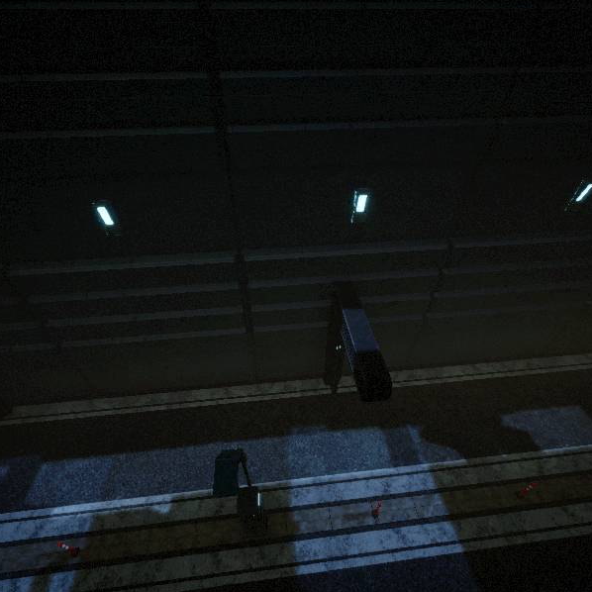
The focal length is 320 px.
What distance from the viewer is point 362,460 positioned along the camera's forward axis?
10266mm

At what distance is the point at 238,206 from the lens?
25.3ft

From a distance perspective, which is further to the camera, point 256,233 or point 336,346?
point 336,346

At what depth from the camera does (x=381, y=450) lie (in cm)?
1050

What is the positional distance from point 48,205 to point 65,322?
3732 millimetres

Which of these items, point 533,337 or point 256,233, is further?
point 533,337

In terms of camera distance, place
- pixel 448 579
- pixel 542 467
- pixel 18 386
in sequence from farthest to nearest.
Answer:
pixel 18 386 > pixel 542 467 > pixel 448 579

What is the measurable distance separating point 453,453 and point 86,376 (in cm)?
1283

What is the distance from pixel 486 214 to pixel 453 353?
625 centimetres

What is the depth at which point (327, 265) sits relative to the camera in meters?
8.92

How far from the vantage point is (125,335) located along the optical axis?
983 centimetres

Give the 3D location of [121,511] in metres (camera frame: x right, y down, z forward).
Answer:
(-5.06, 6.22, 9.21)

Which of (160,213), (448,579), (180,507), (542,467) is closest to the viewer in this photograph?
(160,213)

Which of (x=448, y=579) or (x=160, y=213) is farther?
(x=448, y=579)

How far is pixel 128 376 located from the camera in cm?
1149

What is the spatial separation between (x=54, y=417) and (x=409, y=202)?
542 inches

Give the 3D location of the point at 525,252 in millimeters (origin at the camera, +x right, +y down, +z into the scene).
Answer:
(6781, -1283, 9397)

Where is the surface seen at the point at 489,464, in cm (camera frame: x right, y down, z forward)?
(616, 537, 1018)

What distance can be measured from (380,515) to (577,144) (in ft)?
35.4

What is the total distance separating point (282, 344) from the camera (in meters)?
11.2

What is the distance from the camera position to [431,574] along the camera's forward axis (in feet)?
26.9

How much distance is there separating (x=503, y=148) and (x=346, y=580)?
11169mm

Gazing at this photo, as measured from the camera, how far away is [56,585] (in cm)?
802
